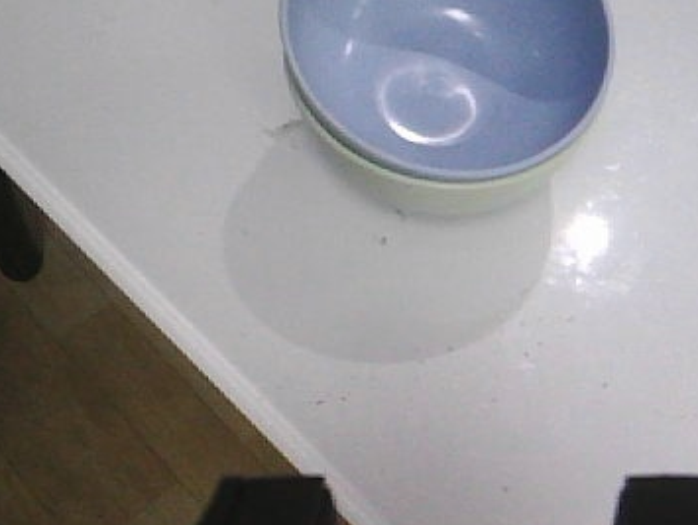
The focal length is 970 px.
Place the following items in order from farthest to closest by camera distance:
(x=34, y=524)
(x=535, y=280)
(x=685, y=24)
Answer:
(x=34, y=524)
(x=685, y=24)
(x=535, y=280)

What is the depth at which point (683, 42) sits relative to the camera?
0.479 meters

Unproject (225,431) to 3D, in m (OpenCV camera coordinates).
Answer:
(-0.147, 0.202, 1.175)

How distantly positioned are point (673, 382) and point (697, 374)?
0.011 meters

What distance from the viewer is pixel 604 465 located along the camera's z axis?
0.371 metres

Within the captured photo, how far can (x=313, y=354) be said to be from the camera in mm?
396

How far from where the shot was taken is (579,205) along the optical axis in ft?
1.414

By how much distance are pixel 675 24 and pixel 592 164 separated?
0.335 feet

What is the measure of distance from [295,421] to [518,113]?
16.6 centimetres

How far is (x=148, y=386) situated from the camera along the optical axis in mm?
1205

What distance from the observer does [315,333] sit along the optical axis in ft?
1.314

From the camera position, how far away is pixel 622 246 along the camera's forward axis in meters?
0.420

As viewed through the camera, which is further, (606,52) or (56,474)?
(56,474)

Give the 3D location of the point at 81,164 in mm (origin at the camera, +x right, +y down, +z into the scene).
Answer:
(-116, -43, 443)

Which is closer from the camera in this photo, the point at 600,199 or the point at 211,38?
the point at 600,199

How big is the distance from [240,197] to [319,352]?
0.272 ft

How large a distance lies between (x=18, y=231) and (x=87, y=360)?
0.575ft

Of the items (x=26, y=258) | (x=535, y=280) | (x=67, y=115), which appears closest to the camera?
(x=535, y=280)

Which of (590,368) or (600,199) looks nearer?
(590,368)

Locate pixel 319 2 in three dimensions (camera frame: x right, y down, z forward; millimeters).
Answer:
(-12, -108, 411)

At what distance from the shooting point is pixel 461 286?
411 millimetres

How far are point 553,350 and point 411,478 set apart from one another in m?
0.081

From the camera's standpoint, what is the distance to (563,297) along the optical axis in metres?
0.408
